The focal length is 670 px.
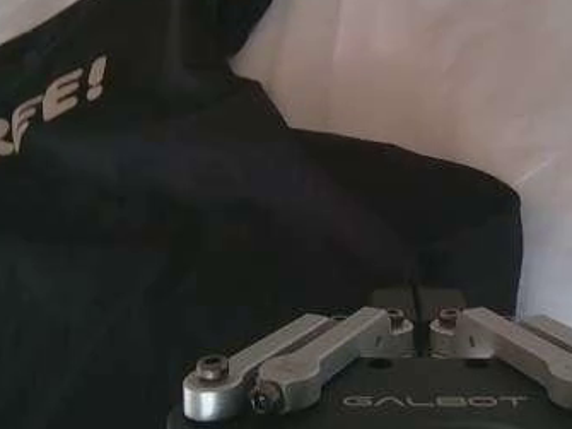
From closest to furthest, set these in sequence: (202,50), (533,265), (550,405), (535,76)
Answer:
(550,405)
(533,265)
(535,76)
(202,50)

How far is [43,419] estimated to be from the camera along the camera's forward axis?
13.18 inches

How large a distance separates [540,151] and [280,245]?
12.4cm

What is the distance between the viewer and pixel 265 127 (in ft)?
1.210

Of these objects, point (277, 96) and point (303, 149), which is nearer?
point (303, 149)

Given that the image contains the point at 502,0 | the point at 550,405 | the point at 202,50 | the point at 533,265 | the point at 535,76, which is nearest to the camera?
the point at 550,405

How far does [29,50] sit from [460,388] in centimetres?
67.3

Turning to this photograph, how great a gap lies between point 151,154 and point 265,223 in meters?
0.121

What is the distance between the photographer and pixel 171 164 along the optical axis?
401mm

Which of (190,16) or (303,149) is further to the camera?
(190,16)

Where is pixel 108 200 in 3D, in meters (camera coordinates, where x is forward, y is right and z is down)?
(0.424, -0.106, -0.009)

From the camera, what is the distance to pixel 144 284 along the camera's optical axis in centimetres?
34.6

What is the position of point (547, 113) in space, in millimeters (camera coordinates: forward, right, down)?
(273, 112, -43)

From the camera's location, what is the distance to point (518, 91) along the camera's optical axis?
0.946ft

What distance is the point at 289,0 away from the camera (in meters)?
0.461

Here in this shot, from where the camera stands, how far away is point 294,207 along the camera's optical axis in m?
0.320

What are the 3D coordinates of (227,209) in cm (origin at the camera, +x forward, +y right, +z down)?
(35.3, -2.9, -0.3)

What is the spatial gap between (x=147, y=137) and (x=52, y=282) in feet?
0.332

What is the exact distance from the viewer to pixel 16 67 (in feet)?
2.245

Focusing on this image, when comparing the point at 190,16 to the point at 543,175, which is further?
the point at 190,16

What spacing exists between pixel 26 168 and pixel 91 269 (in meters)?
0.173

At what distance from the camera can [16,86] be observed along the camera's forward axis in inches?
25.25

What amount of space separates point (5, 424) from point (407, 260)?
0.217 metres
